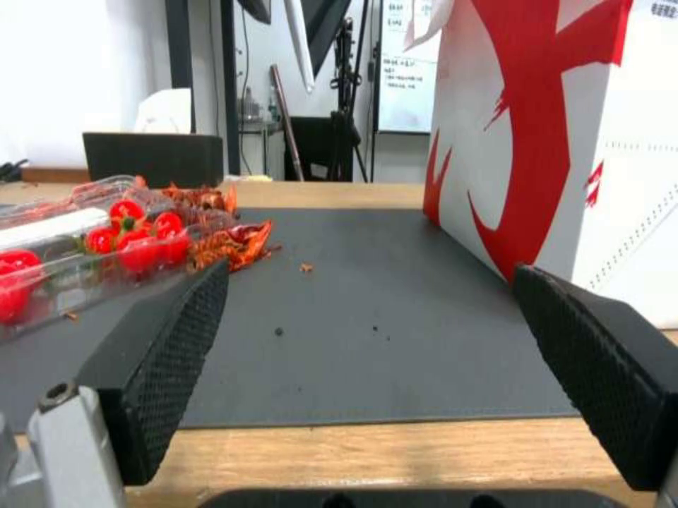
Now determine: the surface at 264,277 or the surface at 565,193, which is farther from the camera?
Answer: The surface at 264,277
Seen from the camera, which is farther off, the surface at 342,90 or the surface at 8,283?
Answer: The surface at 342,90
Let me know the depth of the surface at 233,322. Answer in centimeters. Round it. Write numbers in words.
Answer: Twenty-four centimetres
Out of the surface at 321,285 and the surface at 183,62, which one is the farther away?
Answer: The surface at 183,62
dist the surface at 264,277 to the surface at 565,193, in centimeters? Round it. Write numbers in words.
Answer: Twenty-four centimetres
